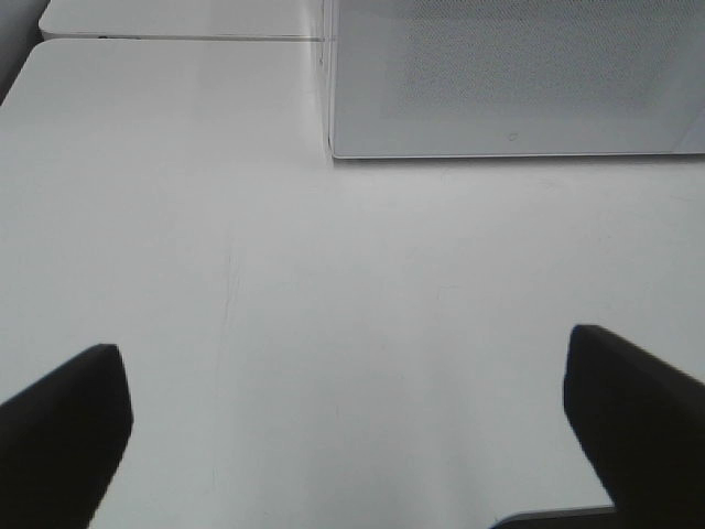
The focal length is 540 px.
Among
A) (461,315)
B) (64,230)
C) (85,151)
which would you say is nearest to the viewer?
(461,315)

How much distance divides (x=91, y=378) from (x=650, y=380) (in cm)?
10.1

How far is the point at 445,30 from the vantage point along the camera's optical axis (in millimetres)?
432

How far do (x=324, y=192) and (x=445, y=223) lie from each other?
118 millimetres

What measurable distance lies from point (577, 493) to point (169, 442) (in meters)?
0.263

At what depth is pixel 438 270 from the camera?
0.459 metres

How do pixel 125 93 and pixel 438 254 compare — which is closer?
pixel 438 254

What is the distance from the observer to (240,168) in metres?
0.537

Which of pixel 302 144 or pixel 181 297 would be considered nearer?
pixel 181 297

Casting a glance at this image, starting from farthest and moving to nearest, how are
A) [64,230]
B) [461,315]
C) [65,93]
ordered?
[65,93]
[64,230]
[461,315]

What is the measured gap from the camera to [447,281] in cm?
45.2

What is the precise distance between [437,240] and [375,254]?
0.057 metres

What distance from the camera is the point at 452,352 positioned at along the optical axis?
1.340 ft

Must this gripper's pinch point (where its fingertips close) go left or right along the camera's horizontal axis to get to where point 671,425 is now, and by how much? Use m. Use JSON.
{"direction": "right", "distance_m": 0.051}

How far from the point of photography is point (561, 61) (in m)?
0.460

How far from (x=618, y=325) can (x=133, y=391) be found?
365mm

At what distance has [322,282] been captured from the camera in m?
0.448

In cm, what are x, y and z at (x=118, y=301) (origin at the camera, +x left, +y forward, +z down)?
(18.2, 43.0, 4.8)

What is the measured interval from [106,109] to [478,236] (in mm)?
416

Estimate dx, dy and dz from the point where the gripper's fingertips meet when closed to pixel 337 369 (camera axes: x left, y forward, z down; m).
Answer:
(0.009, 0.275, 0.062)

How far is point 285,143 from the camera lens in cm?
56.4

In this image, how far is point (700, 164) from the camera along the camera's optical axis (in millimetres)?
558

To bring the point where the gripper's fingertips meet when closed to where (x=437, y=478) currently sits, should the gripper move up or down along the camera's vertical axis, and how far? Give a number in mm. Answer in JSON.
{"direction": "down", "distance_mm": 120}

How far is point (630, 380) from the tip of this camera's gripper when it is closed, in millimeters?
55

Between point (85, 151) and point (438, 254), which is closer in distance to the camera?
point (438, 254)

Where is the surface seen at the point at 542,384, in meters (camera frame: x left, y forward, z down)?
(-0.138, 0.395, 0.103)

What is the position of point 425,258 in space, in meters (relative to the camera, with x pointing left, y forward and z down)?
(-0.065, 0.468, 0.015)
